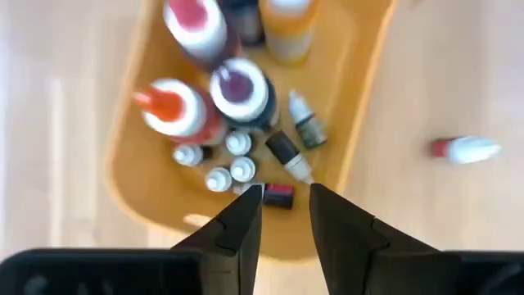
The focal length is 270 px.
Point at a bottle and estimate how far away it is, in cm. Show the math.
Pixel: (181, 114)
Endpoints: (170, 138), (190, 87)
Apparent size = sqrt((190 - 170)^2 + (138 - 87)^2) = 55 px
Real size ≈ 2.7 cm
Distance from the camera = focal length * real size / apparent size = 270 * 2.7 / 55 = 13.3 cm
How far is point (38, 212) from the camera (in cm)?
23.3
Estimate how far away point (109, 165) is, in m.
0.14
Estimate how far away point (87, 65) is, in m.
0.23
